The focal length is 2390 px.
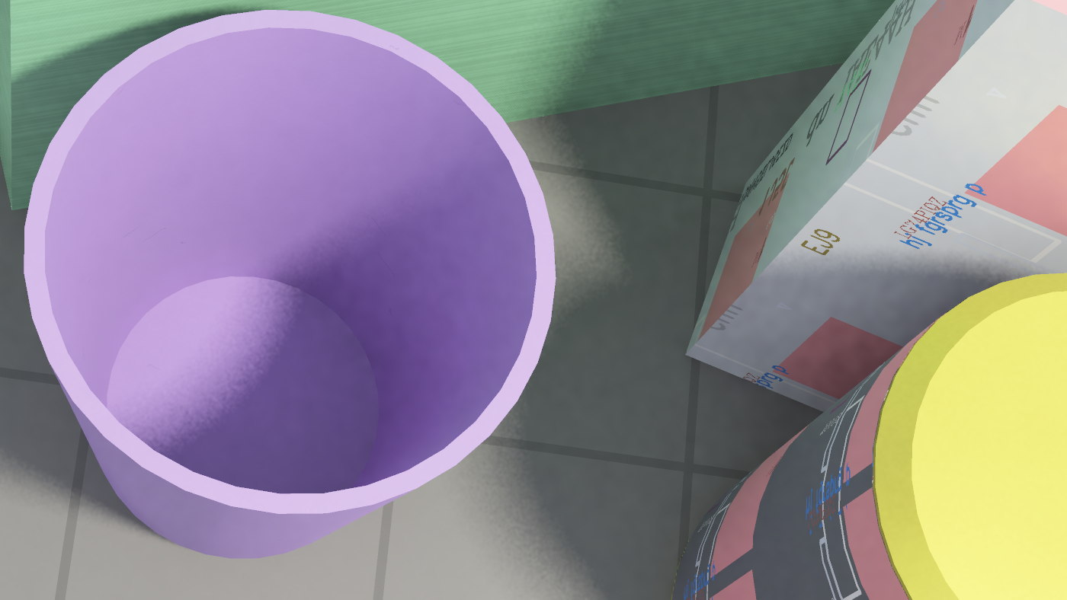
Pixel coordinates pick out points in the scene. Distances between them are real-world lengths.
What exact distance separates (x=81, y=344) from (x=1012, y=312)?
0.502 feet

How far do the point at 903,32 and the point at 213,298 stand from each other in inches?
5.61

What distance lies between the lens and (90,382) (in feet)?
1.330

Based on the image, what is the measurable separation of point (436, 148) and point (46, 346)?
74mm

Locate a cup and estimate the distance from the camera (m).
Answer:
(285, 276), 0.447 m

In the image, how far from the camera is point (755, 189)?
46.3 cm

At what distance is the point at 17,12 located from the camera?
14.35 inches

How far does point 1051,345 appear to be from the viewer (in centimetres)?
34.6

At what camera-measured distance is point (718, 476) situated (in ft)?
1.508

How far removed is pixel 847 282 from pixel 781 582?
57 millimetres

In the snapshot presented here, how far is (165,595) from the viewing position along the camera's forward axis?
43.1 centimetres

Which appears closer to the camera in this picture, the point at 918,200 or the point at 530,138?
the point at 918,200

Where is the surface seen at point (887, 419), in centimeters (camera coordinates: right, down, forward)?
(5.0, 1.7, 34.1)

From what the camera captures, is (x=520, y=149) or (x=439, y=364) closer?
(x=520, y=149)

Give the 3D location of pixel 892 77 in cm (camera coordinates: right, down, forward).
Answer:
(5.6, -3.5, 37.2)

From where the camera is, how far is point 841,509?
0.352m

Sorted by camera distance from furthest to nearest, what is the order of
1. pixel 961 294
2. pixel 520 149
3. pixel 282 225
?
pixel 282 225 > pixel 961 294 > pixel 520 149

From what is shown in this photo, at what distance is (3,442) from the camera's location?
43.4 cm
